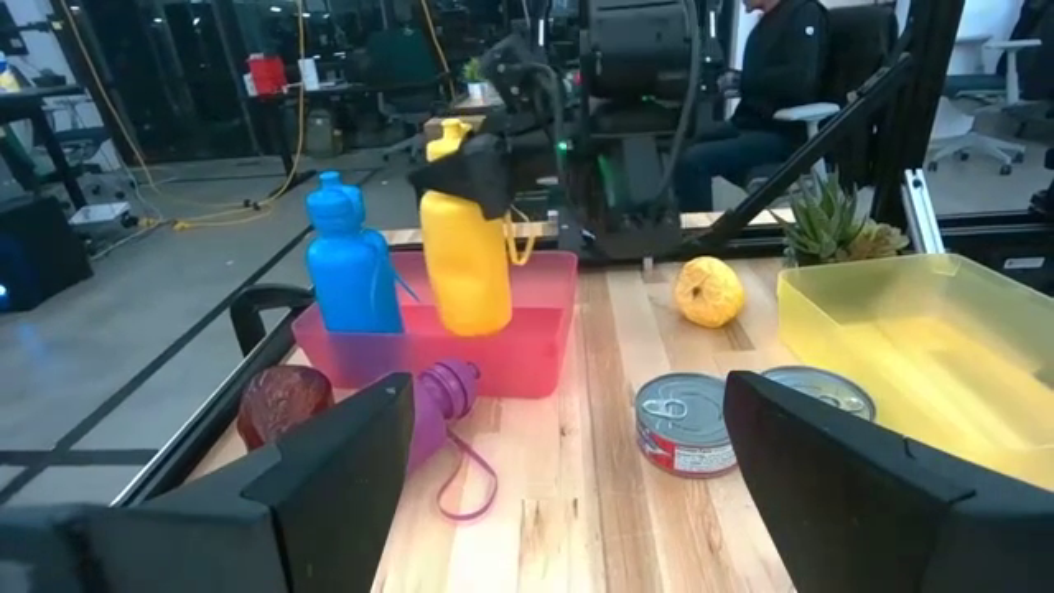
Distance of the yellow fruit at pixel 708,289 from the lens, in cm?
It's about 54.1cm away.
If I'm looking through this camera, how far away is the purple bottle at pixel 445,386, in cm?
Roughly 41.4cm.
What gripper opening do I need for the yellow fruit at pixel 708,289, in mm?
I'd estimate 71mm.
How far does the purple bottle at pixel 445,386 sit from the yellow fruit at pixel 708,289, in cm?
About 28.8cm, straight-line.
